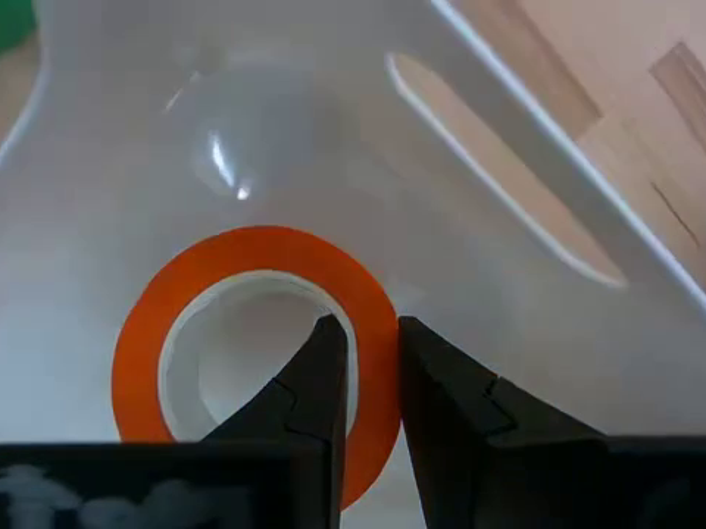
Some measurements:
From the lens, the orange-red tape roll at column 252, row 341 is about 13.5 cm away.
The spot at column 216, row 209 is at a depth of 14.1 cm.
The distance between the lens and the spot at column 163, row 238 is 13.9 cm.
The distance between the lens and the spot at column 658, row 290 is 15.1 cm.
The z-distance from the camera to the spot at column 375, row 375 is 9.8 cm.
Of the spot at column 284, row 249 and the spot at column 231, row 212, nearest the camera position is the spot at column 284, row 249.
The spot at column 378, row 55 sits 13.3 cm from the camera.
